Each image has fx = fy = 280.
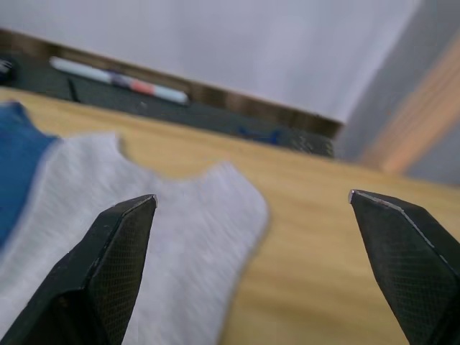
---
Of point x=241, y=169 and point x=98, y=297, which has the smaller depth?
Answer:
point x=98, y=297
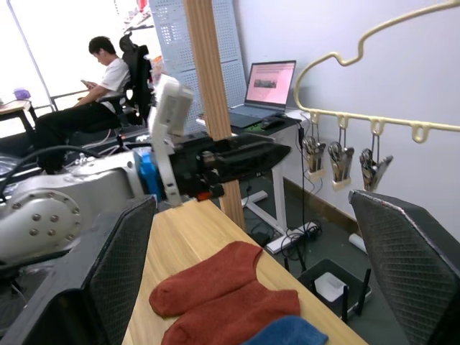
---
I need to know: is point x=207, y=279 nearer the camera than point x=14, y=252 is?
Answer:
no
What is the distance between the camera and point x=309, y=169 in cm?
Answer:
33.1 cm
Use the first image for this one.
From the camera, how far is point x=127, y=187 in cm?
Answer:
22.8 cm
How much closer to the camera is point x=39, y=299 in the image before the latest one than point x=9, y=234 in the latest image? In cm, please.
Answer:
14.8 cm
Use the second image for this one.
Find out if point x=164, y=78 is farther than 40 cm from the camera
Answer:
no
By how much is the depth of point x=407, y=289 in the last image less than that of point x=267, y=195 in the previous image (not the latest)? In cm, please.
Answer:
15.2 cm
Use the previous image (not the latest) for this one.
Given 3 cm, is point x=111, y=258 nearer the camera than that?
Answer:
no
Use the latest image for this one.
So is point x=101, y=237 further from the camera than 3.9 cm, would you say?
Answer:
yes
